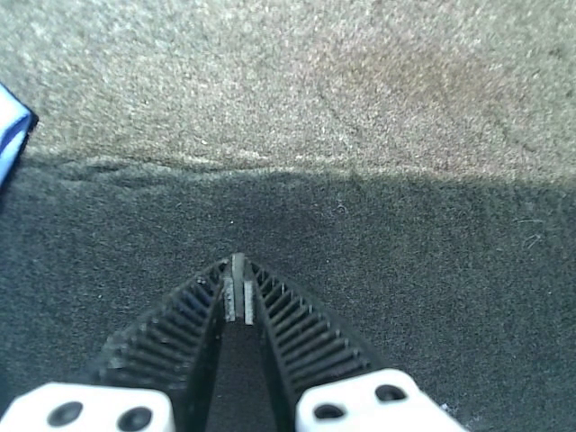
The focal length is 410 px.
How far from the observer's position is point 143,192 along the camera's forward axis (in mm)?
157

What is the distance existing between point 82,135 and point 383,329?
0.145 m

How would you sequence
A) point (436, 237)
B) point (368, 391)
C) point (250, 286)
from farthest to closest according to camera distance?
point (436, 237) → point (250, 286) → point (368, 391)

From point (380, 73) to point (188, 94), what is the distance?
6.9cm

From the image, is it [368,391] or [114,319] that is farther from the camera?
[114,319]

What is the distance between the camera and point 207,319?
0.334 feet

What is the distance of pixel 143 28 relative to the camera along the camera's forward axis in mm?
140

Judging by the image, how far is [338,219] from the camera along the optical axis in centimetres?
16.3

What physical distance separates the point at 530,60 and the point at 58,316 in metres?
0.208

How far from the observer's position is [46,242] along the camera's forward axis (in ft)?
0.531

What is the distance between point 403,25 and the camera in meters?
0.142

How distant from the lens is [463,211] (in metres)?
0.163

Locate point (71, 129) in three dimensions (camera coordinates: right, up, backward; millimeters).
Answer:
(-75, 29, -150)

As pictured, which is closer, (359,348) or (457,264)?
(359,348)

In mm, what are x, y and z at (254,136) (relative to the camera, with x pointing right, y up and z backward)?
(-9, 27, -149)

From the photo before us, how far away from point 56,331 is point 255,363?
8.5 cm

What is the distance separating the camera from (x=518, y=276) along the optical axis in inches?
6.77

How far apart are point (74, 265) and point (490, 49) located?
0.581 ft

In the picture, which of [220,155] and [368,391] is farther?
[220,155]

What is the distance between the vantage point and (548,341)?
0.180 meters

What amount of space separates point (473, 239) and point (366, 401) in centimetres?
11.4

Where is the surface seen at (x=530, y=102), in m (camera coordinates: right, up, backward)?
(0.093, 0.040, -0.151)

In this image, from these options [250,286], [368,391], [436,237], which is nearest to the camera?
[368,391]
